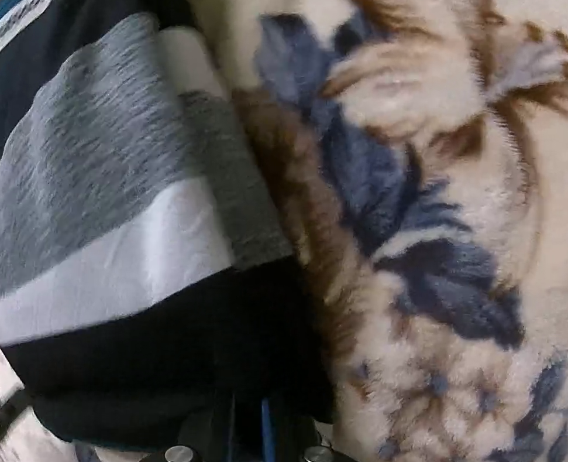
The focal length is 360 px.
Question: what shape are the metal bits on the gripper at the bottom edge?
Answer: small and round

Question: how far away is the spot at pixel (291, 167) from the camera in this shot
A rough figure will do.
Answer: Maybe 15 cm.

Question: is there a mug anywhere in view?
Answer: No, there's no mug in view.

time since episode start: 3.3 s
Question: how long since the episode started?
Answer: It's been 3.3 s since the episode started.

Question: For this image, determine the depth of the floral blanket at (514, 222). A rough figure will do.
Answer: 11 cm.

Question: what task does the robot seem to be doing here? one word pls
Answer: Folding

